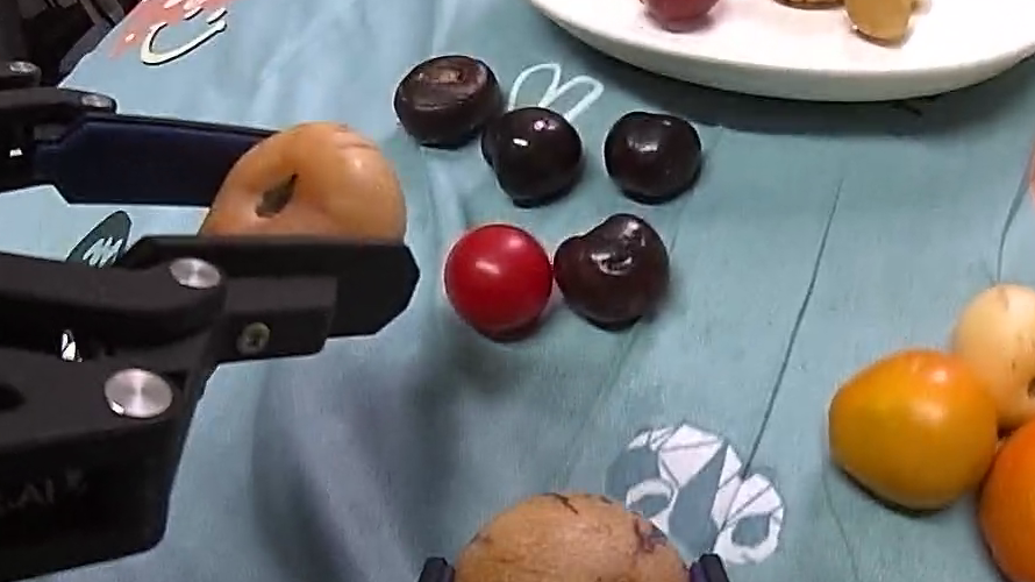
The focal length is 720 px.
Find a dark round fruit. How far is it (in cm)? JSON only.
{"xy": [655, 153], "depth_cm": 21.9}
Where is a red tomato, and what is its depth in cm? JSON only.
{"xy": [500, 278], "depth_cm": 19.9}
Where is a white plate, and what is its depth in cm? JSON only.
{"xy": [991, 6], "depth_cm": 24.5}
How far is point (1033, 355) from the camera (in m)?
0.15
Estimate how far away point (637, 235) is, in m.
0.20
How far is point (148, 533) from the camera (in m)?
0.06
